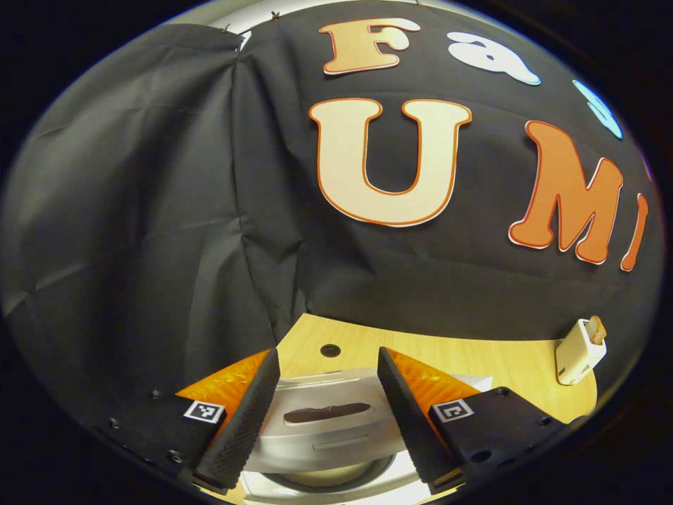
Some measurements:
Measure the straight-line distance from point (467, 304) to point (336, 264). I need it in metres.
0.331 m.
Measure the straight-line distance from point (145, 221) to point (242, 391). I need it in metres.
0.509 m.
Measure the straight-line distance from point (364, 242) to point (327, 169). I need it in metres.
0.192 m.
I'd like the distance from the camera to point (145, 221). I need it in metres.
0.372 m.
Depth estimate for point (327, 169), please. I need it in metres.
0.441 m.
